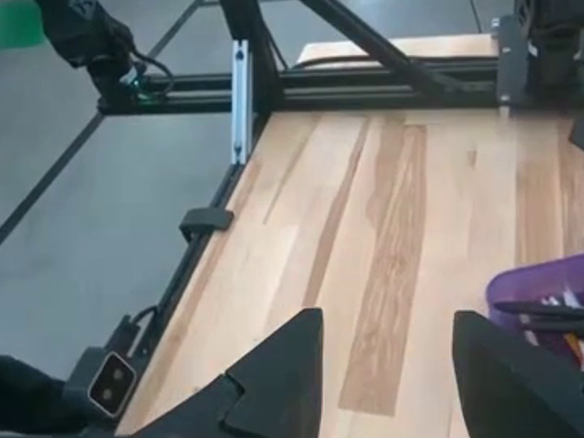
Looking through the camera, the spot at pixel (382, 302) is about 48 cm away.
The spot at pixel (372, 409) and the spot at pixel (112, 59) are 61 cm apart.
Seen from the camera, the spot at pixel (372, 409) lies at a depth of 41 cm.
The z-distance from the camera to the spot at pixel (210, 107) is 78 cm.
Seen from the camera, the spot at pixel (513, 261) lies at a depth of 47 cm.
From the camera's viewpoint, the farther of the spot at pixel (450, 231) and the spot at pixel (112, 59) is the spot at pixel (112, 59).
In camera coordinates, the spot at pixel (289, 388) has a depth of 7 cm.
